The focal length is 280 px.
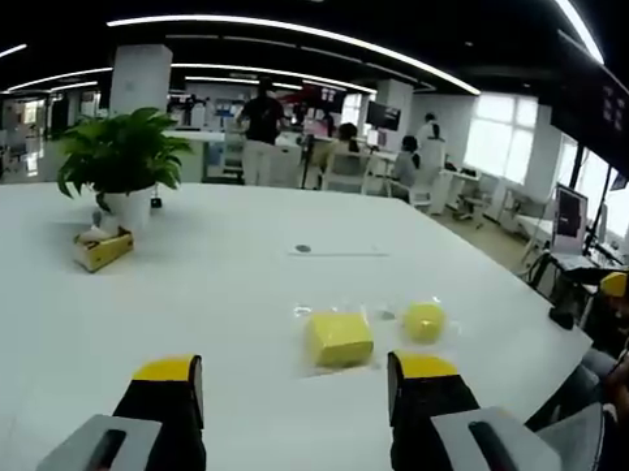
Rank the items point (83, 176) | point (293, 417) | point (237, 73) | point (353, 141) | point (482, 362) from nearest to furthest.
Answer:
point (293, 417), point (482, 362), point (83, 176), point (353, 141), point (237, 73)

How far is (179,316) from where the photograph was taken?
398 mm

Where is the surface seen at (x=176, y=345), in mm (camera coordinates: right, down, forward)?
(-198, 162, 343)

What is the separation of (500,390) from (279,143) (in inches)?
127.84

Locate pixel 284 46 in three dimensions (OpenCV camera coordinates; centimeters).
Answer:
(-55.6, -391.2, 471.6)

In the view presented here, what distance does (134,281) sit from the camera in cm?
44.5

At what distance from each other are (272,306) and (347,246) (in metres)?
0.347

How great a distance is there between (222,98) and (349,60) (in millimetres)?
2938

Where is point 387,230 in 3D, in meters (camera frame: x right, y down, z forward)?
(0.253, -0.015, 0.935)

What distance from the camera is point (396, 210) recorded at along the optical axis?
3.988ft

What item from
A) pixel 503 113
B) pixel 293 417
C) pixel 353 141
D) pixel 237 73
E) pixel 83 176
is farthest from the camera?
pixel 237 73

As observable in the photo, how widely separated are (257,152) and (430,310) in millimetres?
2741

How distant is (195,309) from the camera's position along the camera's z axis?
1.403ft

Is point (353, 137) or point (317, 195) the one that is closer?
point (317, 195)

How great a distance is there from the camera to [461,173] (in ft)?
14.175

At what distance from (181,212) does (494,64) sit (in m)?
5.278

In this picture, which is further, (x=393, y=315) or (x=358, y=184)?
(x=358, y=184)

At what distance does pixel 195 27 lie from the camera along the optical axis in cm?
376.1

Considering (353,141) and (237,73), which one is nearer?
(353,141)

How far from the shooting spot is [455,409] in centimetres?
6.0

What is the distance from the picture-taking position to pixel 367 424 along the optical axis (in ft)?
0.928

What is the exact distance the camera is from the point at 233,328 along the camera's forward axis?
16.01 inches

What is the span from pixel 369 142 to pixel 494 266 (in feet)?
11.207
